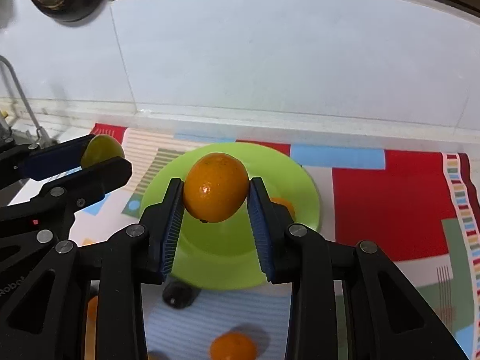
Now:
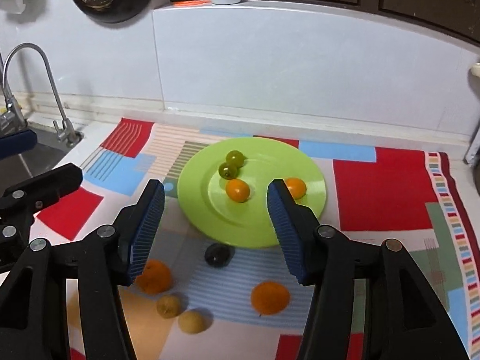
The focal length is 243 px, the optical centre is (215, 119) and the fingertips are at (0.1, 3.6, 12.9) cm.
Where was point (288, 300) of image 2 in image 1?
[253, 356]
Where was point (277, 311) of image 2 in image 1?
out of view
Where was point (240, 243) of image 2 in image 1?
[205, 282]
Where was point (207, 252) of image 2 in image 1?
[166, 291]
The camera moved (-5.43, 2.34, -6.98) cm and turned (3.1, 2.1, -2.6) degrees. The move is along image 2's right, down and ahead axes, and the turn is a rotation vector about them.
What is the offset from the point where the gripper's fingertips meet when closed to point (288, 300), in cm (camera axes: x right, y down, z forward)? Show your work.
Match in image 1: (253, 356)
Lens distortion: too large to triangulate
Estimated depth ~ 18.5 cm
Right of the camera ~ 7.3 cm
Down from the camera ~ 18.0 cm
Offset = (right, down, depth) - fingertips = (7.3, 18.0, 18.5) - (0.1, 3.6, 12.9) = (7.2, 14.4, 5.6) cm
Is that point where the fingertips would close? no
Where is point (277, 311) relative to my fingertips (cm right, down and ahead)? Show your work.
Match in image 1: out of view, so can't triangulate
Estimated depth ~ 17.9 cm
Right of the camera ~ 6.2 cm
Down from the camera ~ 19.1 cm
Offset = (right, down, depth) - fingertips = (6.2, 19.1, 17.9) - (0.1, 3.6, 12.9) = (6.1, 15.5, 5.0) cm
Is that point where the fingertips would close? no
